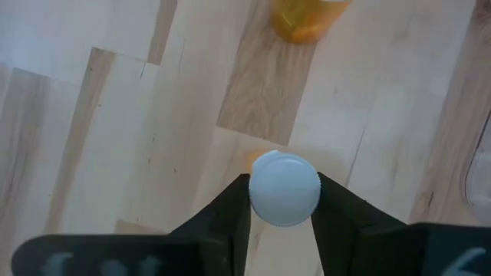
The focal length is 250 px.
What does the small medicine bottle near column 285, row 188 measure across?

roughly 2.5 cm

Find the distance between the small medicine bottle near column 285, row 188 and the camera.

roughly 8.8 cm

